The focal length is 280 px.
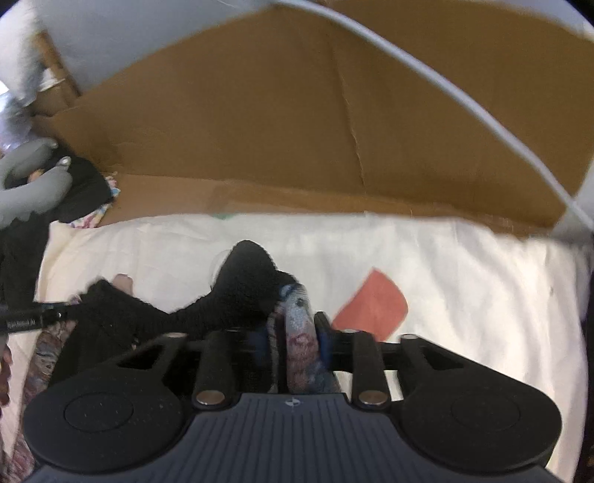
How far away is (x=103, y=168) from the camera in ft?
1.757

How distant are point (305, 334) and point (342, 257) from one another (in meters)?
0.159

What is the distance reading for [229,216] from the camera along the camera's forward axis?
0.335 m

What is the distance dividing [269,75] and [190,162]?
0.229 meters

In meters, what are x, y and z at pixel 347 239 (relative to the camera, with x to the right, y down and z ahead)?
(0.050, -0.012, 0.263)

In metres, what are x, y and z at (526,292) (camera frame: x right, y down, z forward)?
(0.197, 0.034, 0.171)

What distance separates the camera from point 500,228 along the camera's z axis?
22.2cm

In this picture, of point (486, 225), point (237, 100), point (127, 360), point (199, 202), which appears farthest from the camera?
point (199, 202)

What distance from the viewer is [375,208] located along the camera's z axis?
28.7 cm

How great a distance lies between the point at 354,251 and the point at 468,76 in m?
0.184

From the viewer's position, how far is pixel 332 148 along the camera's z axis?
275 millimetres

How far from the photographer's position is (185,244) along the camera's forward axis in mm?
319

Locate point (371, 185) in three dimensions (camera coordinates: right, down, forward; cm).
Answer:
(8.3, -7.3, 28.9)

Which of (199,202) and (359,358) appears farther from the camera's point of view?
(199,202)

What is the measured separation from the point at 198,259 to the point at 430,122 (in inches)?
10.73

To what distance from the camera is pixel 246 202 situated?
355 mm

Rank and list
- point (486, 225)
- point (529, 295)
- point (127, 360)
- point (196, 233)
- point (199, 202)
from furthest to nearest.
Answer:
1. point (199, 202)
2. point (196, 233)
3. point (486, 225)
4. point (529, 295)
5. point (127, 360)

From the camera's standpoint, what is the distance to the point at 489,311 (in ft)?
0.587

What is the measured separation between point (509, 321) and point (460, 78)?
7.49 inches

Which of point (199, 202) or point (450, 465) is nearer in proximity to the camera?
point (450, 465)

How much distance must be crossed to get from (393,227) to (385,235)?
0.039 ft

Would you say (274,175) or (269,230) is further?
(274,175)

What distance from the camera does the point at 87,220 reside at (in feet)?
1.414
